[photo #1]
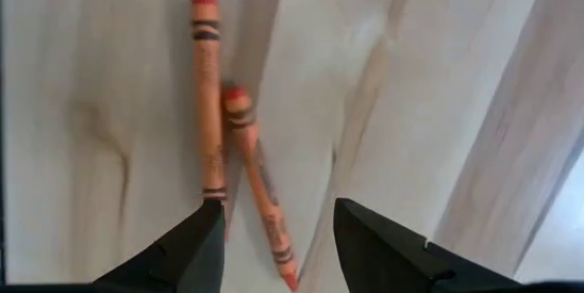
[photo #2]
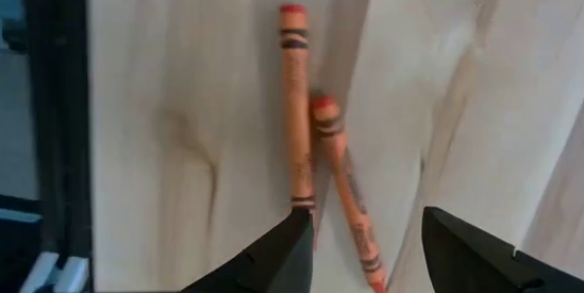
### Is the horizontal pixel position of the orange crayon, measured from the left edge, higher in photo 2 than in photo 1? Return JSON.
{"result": "yes"}

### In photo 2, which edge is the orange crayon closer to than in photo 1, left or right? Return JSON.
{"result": "right"}

